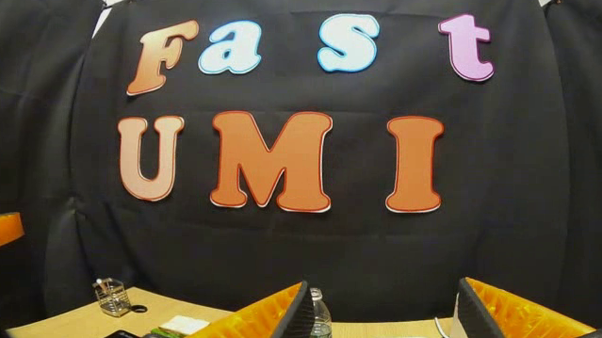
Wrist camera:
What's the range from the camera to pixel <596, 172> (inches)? 23.2
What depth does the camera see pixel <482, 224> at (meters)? 0.740
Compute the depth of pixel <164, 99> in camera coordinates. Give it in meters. 0.924
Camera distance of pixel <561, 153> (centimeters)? 71.0
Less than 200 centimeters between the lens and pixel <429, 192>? Yes.
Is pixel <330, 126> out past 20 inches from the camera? Yes.
